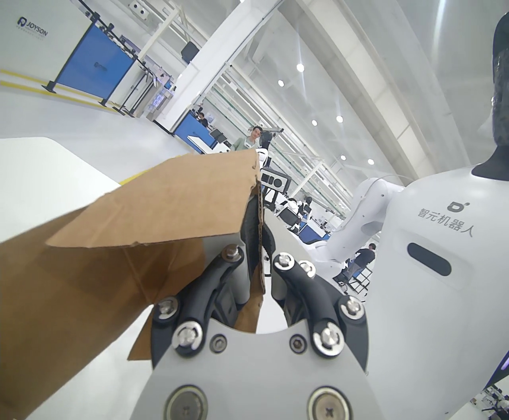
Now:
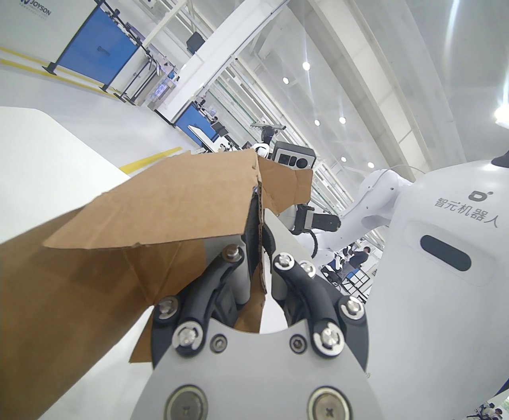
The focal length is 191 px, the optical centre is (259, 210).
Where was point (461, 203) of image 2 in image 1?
[440, 214]
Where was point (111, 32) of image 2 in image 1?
[106, 47]
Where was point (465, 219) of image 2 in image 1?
[444, 229]
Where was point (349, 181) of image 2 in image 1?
[350, 179]
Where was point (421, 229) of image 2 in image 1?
[407, 237]
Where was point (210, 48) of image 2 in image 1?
[205, 56]
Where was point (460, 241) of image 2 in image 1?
[441, 249]
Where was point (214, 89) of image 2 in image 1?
[211, 96]
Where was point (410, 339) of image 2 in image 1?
[402, 339]
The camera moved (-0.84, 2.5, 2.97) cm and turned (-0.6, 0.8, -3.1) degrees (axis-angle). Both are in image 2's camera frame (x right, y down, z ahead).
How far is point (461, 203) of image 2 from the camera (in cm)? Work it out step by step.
In image 1: (440, 214)
Lens distortion: too large to triangulate
Depth ≈ 22.4 cm
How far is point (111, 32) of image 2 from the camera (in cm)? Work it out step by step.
In image 1: (106, 47)
Lens distortion: too large to triangulate
Depth ≈ 262.5 cm
